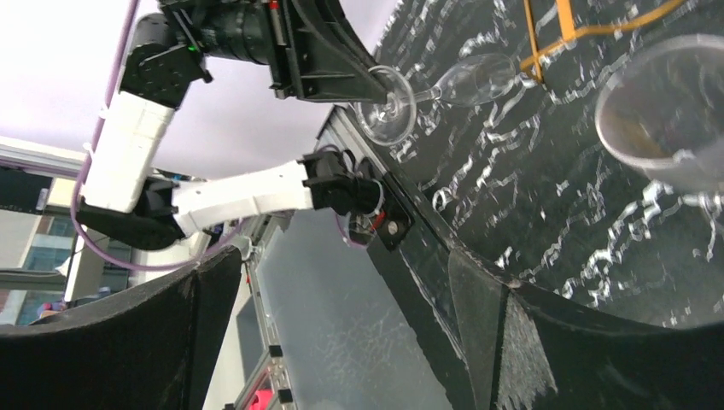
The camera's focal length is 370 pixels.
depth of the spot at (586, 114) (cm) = 38.5
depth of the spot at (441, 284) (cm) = 50.6
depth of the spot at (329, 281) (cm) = 73.9
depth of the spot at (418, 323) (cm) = 52.4
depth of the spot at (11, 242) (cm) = 256.6
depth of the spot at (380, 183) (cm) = 64.0
